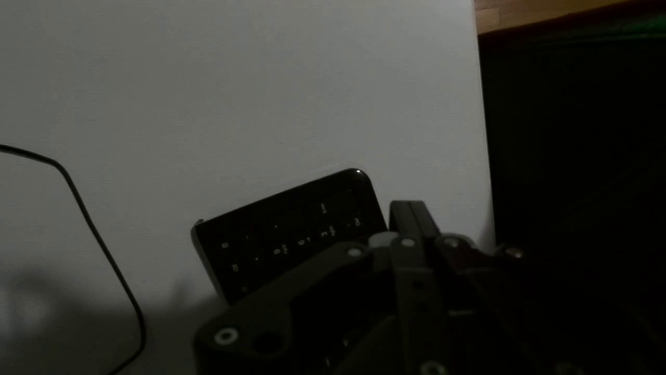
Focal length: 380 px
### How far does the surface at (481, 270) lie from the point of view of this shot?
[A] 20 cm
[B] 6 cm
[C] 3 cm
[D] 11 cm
D

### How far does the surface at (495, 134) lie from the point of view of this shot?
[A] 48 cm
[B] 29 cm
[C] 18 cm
B

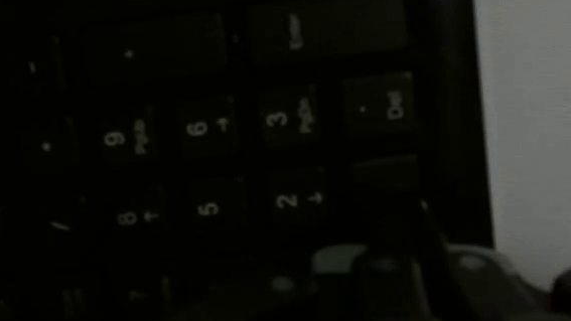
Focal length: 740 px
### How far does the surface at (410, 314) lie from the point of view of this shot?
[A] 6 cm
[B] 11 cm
B

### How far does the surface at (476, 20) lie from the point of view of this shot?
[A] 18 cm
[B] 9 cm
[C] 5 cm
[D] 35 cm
A

